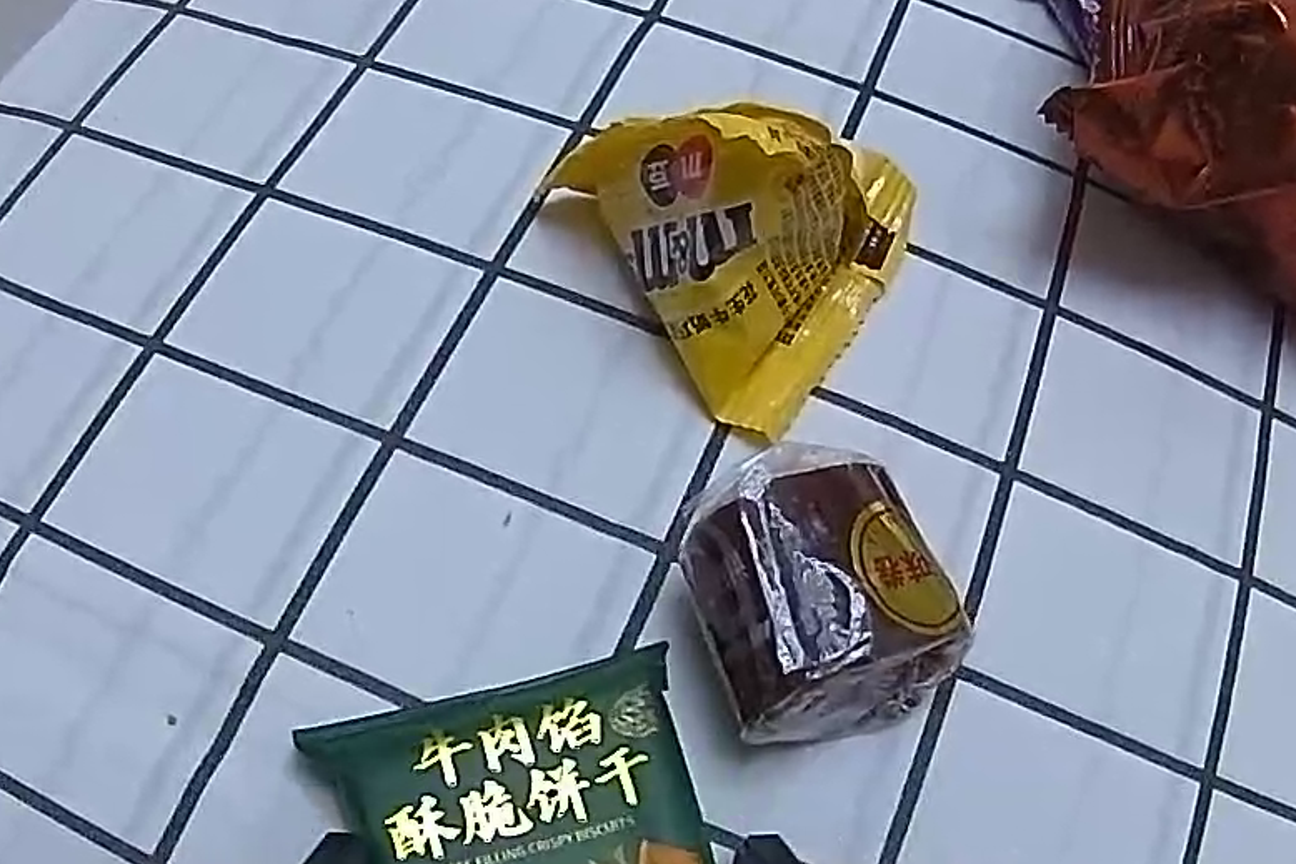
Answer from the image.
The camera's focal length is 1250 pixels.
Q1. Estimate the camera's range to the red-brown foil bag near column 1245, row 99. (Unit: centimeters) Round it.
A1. It's roughly 18cm from the lens.

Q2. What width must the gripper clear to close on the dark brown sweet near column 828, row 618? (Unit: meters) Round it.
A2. About 0.03m.

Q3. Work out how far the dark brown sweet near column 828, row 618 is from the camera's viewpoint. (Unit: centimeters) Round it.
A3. The dark brown sweet near column 828, row 618 sits about 16cm away.

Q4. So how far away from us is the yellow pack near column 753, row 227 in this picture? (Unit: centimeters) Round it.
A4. 19cm, roughly.

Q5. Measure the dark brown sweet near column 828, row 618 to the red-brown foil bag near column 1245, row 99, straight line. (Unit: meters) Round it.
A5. Somewhere around 0.12m.

